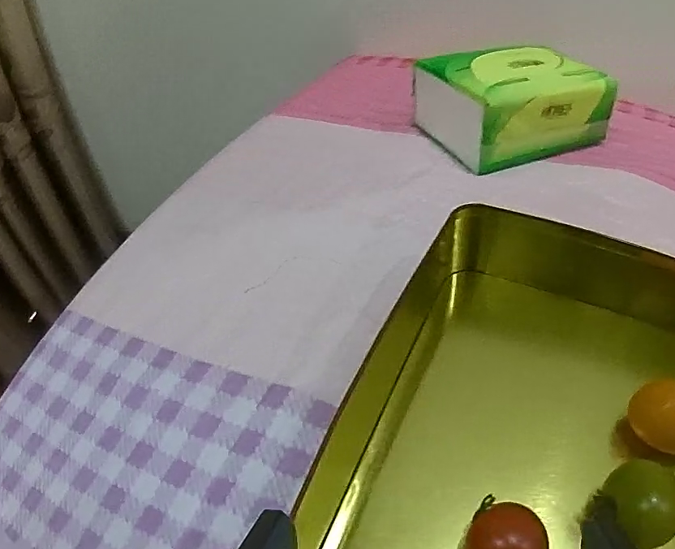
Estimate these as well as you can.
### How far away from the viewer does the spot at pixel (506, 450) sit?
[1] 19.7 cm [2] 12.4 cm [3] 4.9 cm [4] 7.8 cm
1

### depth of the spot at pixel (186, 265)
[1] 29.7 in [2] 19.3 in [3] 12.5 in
3

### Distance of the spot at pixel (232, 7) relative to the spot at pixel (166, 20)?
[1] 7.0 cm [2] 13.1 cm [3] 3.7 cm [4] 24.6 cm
2

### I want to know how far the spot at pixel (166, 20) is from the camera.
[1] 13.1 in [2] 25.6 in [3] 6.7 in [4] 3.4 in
2

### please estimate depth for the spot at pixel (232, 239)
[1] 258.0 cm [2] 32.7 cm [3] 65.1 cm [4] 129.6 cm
2

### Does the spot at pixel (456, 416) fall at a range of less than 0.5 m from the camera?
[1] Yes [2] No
1

